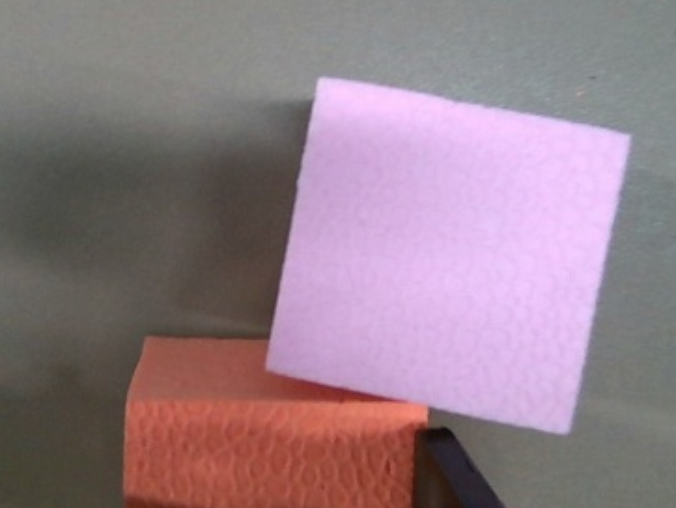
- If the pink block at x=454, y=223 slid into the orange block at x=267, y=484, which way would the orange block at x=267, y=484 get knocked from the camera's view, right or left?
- left
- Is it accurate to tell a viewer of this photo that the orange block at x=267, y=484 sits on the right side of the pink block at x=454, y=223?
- no
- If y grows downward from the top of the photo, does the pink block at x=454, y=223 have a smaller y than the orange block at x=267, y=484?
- yes
